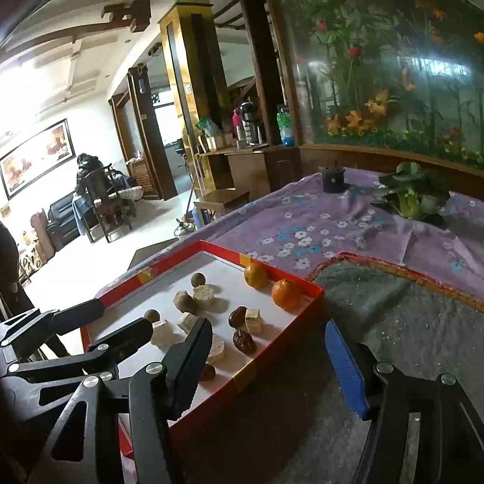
open gripper how much for the orange at pixel (286,295) (mm)? A rough figure will do. Write numbers in words. Answer: Thirty-four millimetres.
Can you measure the leafy green plant at pixel (415,194) to the orange at pixel (286,295) (mm)? A rough figure will do. Write numbers in words. Answer: Three hundred thirty-four millimetres.
i need the depth for the orange at pixel (286,295)
(Unit: mm) A rough figure will do. Write numbers in words. Answer: Two hundred fifty-two millimetres.
depth from camera for the leafy green plant at pixel (415,194)
(Unit: mm) A rough figure will do. Write numbers in words. Answer: Three hundred sixty-one millimetres.
